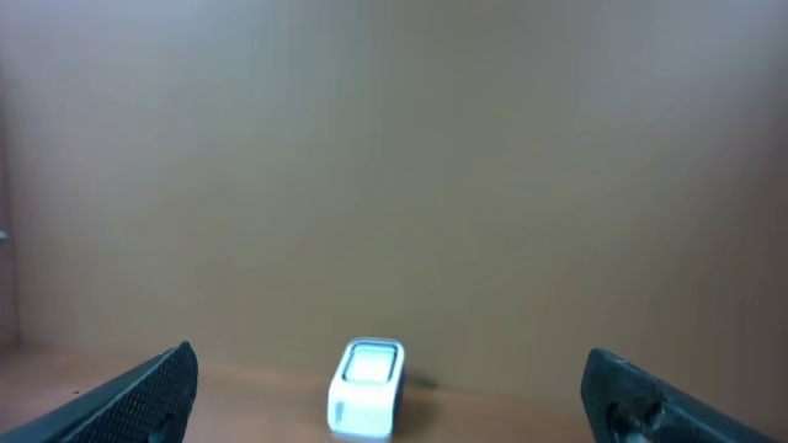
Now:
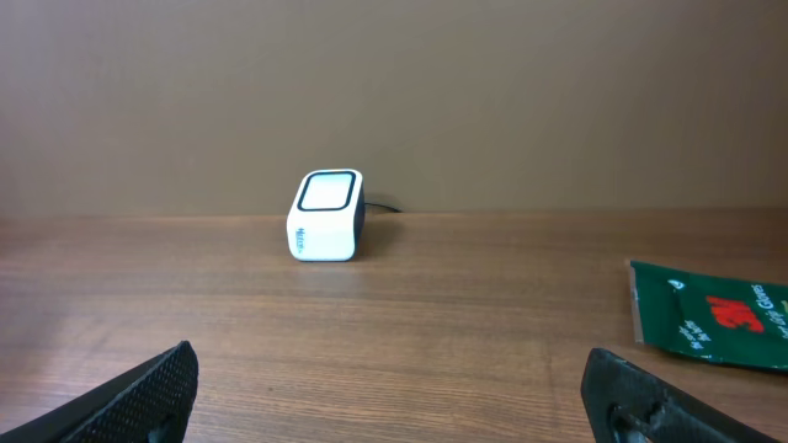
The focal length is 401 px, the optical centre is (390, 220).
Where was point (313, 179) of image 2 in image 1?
[357, 348]
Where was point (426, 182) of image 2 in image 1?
[464, 361]
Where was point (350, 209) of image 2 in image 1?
[390, 387]
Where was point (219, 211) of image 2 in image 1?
[262, 364]
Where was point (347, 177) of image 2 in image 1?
[390, 351]
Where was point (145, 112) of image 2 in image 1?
[218, 268]
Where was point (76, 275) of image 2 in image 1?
hidden
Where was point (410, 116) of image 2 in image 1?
[453, 298]
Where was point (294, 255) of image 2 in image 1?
[332, 427]
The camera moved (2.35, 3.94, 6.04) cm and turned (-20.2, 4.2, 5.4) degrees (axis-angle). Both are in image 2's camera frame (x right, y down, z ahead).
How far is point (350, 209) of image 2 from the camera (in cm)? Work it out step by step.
Match in image 1: (390, 387)
Lens distortion: small
Without the rotation = (390, 387) rotated by (20.2, -4.2, -5.4) degrees = (370, 238)
Parallax in y = 238 - 209 = 29 px
Pixels from centre = 238 - 220 = 18 px
Depth = (focal length · move down - pixels from centre · move ahead) / parallax = (401 · 3.94 - 18 · 6.04) / 29 = (1579.94 - 108.72) / 29 = 1471.22 / 29 = 50.7 cm
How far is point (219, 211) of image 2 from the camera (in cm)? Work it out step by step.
Match in image 1: (262, 364)
Lens distortion: small
Without the rotation = (262, 364) rotated by (20.2, -4.2, -5.4) degrees = (245, 231)
Parallax in x = 245 - 219 = 26 px
Pixels from centre = 245 - 390 = -145 px
Depth = (focal length · move right - pixels from centre · move ahead) / parallax = (401 · 2.35 - (-145) · 6.04) / 26 = (942.35 - (-875.8)) / 26 = 1818.15 / 26 = 69.9 cm
